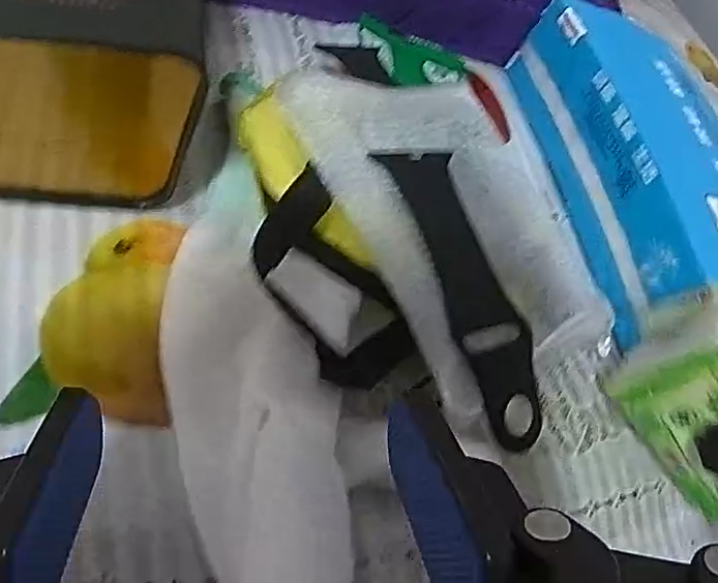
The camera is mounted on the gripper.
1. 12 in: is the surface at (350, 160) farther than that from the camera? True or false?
False.
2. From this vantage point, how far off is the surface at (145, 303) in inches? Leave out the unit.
6.5
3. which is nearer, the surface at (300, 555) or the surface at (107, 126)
surface at (300, 555)
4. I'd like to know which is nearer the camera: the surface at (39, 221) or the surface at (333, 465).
surface at (333, 465)
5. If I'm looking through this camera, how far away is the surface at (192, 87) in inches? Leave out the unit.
5.6
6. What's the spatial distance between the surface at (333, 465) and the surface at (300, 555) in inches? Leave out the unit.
0.9
